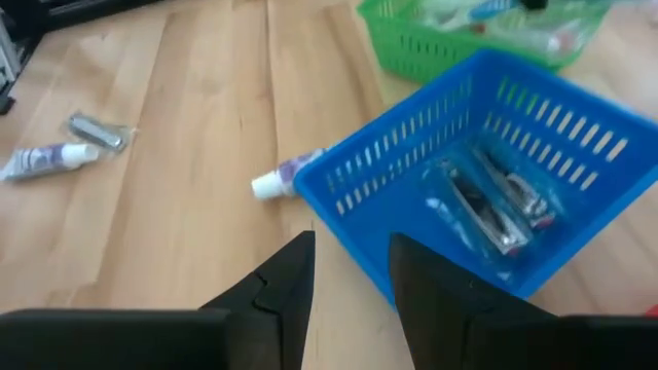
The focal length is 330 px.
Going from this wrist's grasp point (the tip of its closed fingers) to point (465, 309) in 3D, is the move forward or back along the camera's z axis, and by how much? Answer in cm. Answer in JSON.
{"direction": "back", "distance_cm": 5.0}

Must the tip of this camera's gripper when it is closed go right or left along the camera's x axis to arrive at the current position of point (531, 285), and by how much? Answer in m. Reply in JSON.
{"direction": "right", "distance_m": 0.072}

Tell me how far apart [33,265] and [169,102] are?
0.584 ft

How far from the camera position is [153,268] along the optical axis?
23.1 cm

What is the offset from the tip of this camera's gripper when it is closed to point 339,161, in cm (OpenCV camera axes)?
(-0.3, -3.3, 8.1)

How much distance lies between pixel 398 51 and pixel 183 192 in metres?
0.204

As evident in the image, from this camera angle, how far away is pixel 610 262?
0.179 meters

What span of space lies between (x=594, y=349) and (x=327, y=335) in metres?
0.167

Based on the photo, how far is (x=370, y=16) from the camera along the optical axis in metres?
0.250

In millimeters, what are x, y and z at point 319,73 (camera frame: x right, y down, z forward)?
(-6, -106, 312)

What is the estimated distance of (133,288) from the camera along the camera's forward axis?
0.740ft

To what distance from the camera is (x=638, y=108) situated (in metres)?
0.227

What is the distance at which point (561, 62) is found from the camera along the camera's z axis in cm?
19.1

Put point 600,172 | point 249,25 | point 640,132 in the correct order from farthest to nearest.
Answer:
point 249,25, point 600,172, point 640,132

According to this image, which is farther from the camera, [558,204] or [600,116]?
[558,204]

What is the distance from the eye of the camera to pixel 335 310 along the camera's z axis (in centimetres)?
19.3

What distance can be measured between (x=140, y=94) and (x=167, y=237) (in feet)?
0.624

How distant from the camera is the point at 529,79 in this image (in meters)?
0.193

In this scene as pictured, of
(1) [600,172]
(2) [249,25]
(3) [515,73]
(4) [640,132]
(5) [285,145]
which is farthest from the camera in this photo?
(2) [249,25]

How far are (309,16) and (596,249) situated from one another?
33.5 centimetres

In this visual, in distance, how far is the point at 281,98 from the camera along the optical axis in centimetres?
30.3

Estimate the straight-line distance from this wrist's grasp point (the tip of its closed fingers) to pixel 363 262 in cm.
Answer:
4.1

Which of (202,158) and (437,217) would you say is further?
(202,158)

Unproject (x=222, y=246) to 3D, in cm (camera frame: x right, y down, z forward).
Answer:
(-7.1, 4.1, 23.0)

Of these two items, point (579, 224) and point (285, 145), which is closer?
point (579, 224)

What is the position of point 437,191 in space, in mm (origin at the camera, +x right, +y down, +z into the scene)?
(73, 3, 219)

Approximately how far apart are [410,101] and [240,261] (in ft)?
0.486
